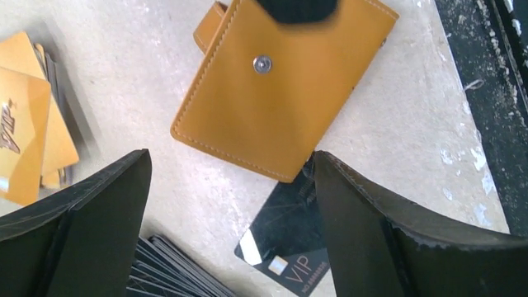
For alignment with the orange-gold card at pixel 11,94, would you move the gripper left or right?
left
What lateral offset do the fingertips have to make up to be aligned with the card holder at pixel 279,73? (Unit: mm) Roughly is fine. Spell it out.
right twenty-two millimetres
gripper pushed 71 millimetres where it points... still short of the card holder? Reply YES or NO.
NO
